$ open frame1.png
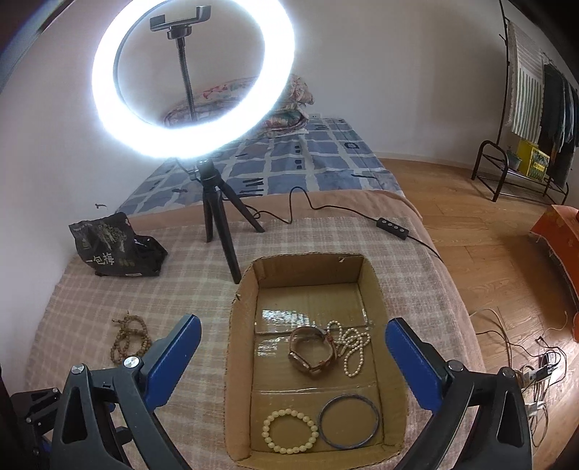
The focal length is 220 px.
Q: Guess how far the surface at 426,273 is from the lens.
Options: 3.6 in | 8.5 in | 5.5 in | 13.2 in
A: 13.2 in
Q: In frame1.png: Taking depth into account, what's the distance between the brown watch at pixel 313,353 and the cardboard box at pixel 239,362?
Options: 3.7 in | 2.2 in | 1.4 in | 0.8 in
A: 3.7 in
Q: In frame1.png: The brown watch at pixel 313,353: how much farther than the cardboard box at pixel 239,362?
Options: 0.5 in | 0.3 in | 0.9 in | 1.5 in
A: 1.5 in
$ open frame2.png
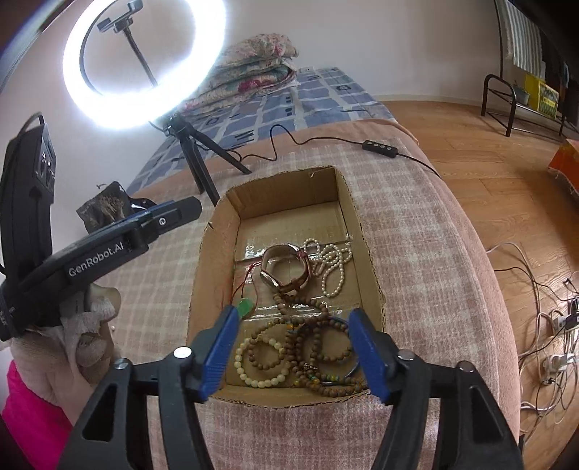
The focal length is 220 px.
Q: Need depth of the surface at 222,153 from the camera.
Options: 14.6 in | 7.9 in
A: 14.6 in
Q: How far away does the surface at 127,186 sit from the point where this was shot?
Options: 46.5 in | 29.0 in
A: 29.0 in
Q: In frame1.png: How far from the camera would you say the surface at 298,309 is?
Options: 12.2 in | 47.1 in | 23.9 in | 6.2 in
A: 12.2 in
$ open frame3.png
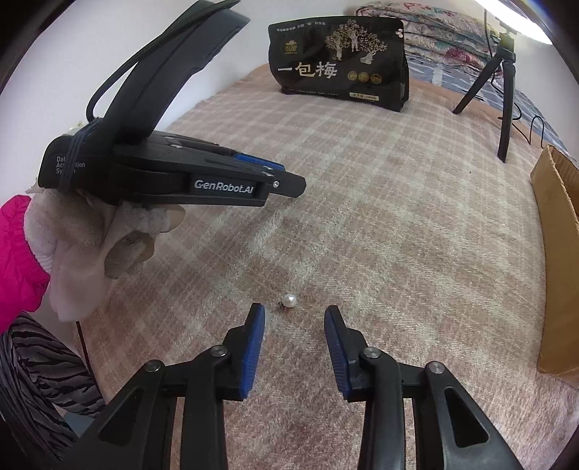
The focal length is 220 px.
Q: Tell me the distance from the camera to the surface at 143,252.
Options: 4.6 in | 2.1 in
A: 4.6 in
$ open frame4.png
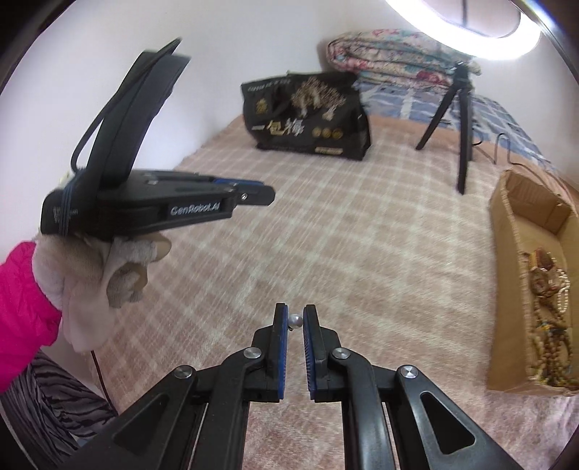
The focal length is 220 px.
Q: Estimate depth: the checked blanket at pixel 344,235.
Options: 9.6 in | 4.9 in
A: 9.6 in
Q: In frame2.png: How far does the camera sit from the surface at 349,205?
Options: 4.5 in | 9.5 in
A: 9.5 in
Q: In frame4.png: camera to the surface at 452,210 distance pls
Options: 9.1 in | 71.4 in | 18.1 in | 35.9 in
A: 9.1 in
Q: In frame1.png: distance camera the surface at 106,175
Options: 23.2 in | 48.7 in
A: 23.2 in
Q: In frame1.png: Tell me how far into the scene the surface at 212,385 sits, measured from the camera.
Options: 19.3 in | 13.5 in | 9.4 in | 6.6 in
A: 9.4 in
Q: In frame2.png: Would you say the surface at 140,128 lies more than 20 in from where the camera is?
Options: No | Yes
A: Yes
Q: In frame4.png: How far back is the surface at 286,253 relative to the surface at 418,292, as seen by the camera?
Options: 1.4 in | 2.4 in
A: 2.4 in
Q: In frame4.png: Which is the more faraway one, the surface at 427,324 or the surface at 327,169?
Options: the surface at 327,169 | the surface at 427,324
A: the surface at 327,169
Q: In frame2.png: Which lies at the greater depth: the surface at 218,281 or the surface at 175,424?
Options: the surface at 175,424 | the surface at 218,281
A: the surface at 218,281
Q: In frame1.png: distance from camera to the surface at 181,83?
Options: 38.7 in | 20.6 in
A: 38.7 in
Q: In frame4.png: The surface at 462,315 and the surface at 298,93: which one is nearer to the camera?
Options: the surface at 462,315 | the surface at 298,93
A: the surface at 462,315
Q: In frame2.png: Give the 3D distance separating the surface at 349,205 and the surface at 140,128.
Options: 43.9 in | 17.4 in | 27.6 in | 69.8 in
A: 43.9 in
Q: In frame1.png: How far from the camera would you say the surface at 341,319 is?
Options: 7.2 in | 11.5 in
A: 11.5 in
